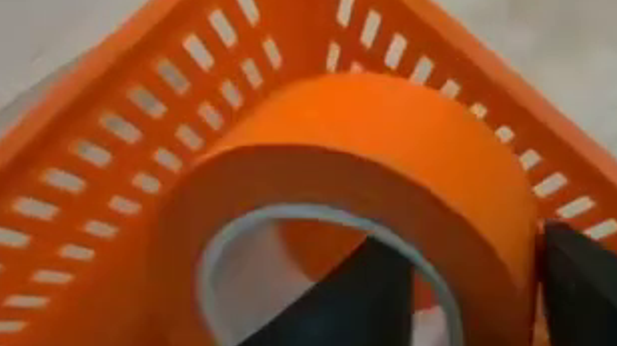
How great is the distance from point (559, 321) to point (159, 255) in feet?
0.213

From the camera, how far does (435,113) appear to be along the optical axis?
98 millimetres

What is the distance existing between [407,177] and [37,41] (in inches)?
6.34

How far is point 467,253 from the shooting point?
0.292ft

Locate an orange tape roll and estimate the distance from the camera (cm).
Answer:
(375,151), 8.8 cm

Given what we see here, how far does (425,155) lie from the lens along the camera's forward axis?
0.091 metres

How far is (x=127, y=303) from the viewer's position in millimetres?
182

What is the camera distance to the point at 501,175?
0.097m

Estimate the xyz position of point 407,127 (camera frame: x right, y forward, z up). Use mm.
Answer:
(15, 94, 7)

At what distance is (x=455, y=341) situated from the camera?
0.098m

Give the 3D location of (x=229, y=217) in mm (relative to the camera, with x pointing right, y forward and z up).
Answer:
(-11, 102, -7)

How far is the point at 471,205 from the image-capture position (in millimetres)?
88

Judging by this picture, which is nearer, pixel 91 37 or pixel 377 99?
pixel 377 99

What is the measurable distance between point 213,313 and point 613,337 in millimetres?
67

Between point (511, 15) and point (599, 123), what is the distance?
0.046 meters

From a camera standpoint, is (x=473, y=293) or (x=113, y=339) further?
(x=113, y=339)

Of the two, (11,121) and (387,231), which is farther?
(11,121)

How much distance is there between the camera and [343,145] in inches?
3.49
